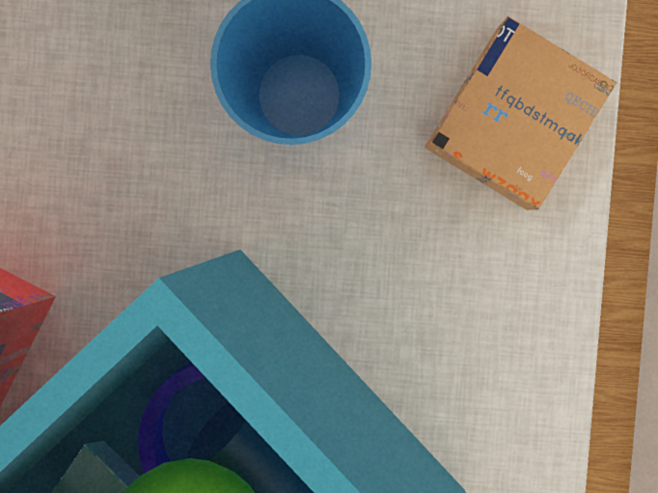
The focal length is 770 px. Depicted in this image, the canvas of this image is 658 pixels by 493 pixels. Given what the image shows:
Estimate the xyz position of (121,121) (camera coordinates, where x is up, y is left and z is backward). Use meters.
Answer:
(0.076, 0.125, -0.463)

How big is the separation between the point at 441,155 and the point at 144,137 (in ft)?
0.585

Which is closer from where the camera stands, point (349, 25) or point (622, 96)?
point (349, 25)

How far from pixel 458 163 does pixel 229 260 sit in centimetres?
14.6

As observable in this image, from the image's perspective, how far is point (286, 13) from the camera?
393 millimetres

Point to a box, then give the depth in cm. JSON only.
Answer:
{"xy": [520, 114], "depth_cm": 43.3}

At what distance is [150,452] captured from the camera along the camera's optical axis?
0.443 metres

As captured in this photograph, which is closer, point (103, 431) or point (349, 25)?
point (349, 25)

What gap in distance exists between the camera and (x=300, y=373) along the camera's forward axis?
1.047 feet

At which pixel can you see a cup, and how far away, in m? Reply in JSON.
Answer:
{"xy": [290, 64], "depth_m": 0.457}

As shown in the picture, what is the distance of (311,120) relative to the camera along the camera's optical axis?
458mm

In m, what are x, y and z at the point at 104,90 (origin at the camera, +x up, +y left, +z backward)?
(0.094, 0.135, -0.462)

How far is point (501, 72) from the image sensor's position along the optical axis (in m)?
0.432

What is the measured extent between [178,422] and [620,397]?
1003 millimetres

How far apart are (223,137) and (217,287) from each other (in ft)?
0.564

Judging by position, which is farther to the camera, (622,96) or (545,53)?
(622,96)

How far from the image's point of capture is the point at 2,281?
0.441 metres

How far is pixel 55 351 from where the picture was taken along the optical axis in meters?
0.468

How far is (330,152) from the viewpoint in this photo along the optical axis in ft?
1.519
